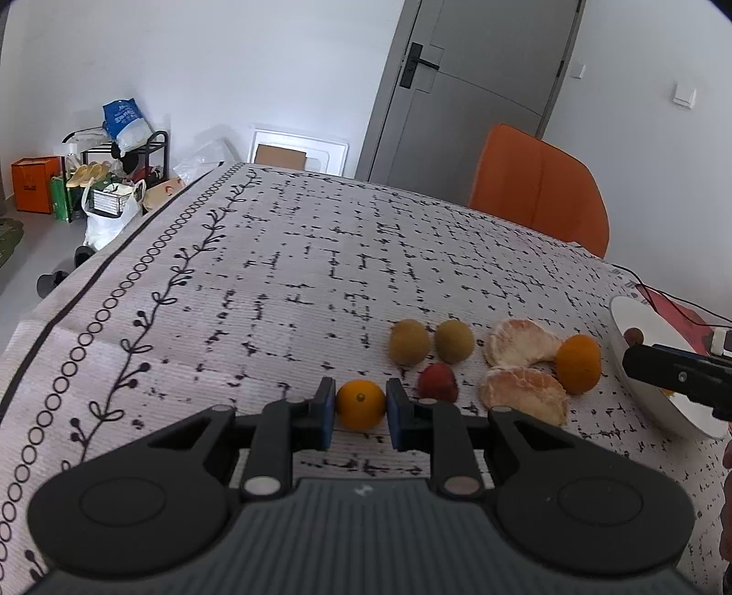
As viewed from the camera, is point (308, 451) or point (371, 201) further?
point (371, 201)

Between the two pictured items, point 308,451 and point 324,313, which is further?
point 324,313

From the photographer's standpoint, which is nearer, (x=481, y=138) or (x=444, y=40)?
(x=444, y=40)

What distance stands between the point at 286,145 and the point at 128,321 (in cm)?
150.9

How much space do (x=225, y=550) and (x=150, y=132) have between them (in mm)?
1822

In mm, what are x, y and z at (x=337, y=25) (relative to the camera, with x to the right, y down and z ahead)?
(-115, -1240, 1127)

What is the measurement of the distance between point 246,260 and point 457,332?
15.6 centimetres

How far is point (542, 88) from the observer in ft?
4.211

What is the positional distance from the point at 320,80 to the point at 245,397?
1.566 metres

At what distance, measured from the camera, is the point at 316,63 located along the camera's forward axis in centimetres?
123.9

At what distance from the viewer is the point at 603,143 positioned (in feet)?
3.328

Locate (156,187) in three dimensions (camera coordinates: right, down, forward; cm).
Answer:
(-95.4, -54.5, 129.6)

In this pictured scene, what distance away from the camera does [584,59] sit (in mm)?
1045

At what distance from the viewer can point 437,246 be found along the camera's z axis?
336 millimetres

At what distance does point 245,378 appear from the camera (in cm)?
16.0

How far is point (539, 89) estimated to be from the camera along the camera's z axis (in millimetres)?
1290

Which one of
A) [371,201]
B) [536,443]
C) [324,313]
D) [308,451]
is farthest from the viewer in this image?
[371,201]

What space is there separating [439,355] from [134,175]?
1738 millimetres

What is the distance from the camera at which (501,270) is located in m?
0.333

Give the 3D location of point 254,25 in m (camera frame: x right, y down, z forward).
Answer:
(-0.491, -1.266, 1.089)

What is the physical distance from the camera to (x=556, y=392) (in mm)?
186

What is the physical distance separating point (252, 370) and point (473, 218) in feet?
1.264

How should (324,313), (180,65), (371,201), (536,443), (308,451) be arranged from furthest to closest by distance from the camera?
(180,65) → (371,201) → (324,313) → (308,451) → (536,443)
